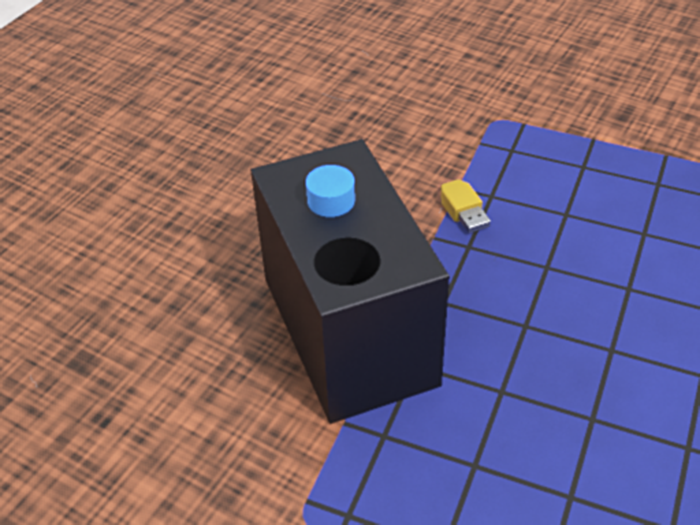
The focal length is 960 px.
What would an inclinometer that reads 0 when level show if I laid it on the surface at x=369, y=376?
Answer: approximately 90°
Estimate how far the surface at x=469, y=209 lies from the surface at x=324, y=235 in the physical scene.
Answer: approximately 13 centimetres
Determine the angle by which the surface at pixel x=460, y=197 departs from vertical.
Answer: approximately 89°
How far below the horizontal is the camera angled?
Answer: approximately 46°
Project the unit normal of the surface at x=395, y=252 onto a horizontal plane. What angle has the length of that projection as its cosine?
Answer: approximately 90°
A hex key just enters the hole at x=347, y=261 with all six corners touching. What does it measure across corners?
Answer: approximately 3 centimetres
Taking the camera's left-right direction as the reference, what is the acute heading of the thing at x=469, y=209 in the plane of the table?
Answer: approximately 68°
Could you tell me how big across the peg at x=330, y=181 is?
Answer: approximately 2 centimetres
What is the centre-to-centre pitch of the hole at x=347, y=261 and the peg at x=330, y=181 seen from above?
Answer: approximately 4 centimetres
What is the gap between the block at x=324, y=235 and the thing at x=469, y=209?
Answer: approximately 5 centimetres
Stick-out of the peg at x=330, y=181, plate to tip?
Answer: approximately 1 centimetre
